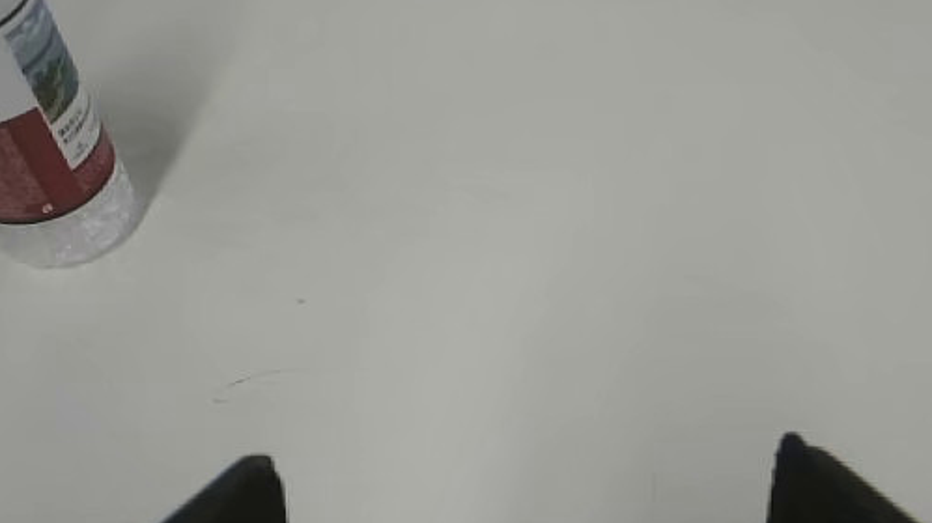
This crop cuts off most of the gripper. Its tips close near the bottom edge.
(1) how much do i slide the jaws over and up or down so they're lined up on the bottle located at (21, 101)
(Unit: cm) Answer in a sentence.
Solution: To face the bottle located at (21, 101) head-on, the hand should translate 18.5 centimeters left and 0.5 centimeters up.
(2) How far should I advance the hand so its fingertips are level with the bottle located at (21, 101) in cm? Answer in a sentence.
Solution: The along-axis distance from the fingertips to the bottle located at (21, 101) works out to 25.3 centimeters.
